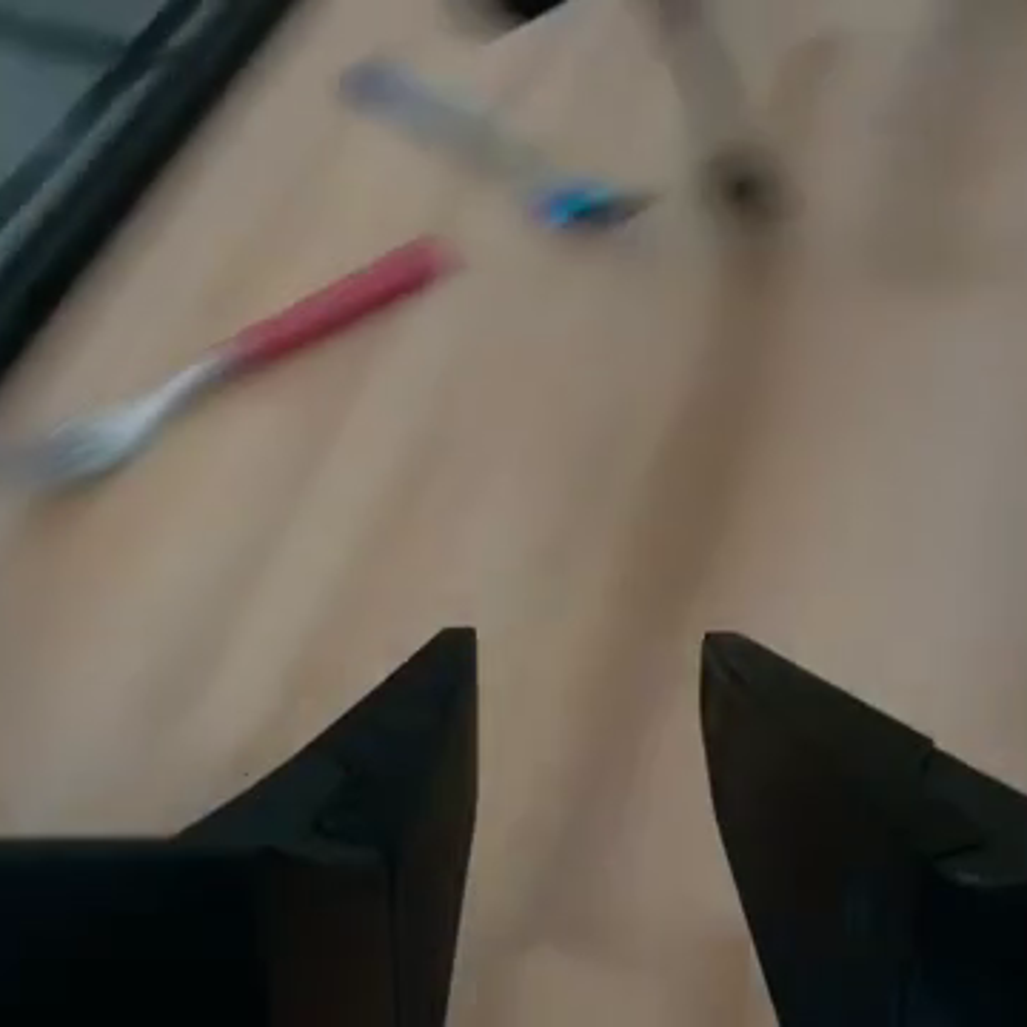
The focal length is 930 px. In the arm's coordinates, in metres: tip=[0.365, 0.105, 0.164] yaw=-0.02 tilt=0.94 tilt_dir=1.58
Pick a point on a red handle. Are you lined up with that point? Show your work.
Red handle: at (417, 261)
Going straight down, the gripper lands at: (595, 940)
Offset right in the picture ≈ -0.062 m
Offset up in the picture ≈ 0.247 m
Picture right, in the arm's axes = (cos(yaw), sin(yaw)) = (cos(-0.02), sin(-0.02)) = (1.000, -0.020)
Picture up, in the arm's axes = (-sin(yaw), cos(yaw)) = (0.020, 1.000)
Move = offset right × picture right + offset up × picture up = -0.062 × (1.000, -0.020) + 0.247 × (0.020, 1.000) = (-0.057, 0.248) m
New position = tip + move = (0.365, 0.105) + (-0.057, 0.248) = (0.308, 0.353) m
Length of the move = √((-0.057)² + 0.248²) = 0.254 m
Lined up (within 0.02 m)? 0.254 ≥ 0.02, so no
